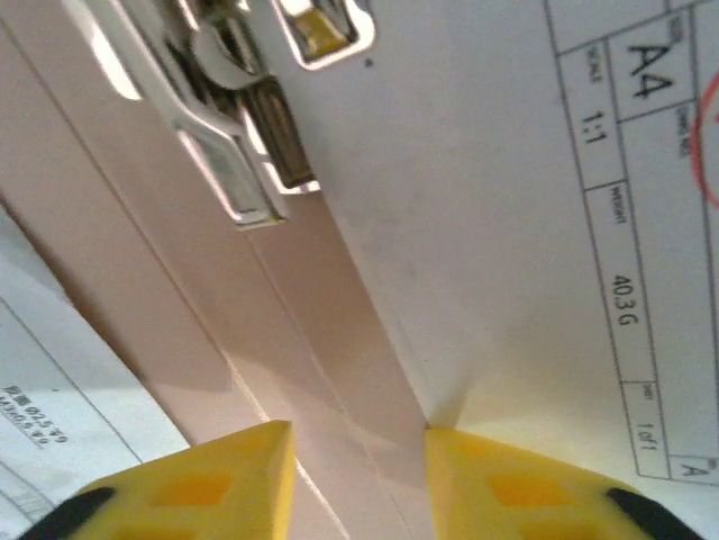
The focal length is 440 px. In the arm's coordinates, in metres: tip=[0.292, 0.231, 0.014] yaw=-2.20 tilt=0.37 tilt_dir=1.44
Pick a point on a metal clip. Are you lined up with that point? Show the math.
Metal clip: pixel (242, 146)
Where the gripper would land: (369, 425)
Gap right in the image ≈ -0.017 m
Gap up in the image ≈ 0.063 m
Image right, in the arm's axes = (cos(yaw), sin(yaw)) = (cos(-2.20), sin(-2.20)) = (-0.589, -0.808)
Image up, in the arm's axes = (-sin(yaw), cos(yaw)) = (0.808, -0.589)
Move = gap right × image right + gap up × image up = -0.017 × (-0.589, -0.808) + 0.063 × (0.808, -0.589) = (0.061, -0.023) m
New position = tip + move = (0.292, 0.231) + (0.061, -0.023) = (0.353, 0.208) m
Length of the move = √(0.061² + (-0.023)²) = 0.065 m
Lined up (within 0.02 m)? 0.065 ≥ 0.02, so no
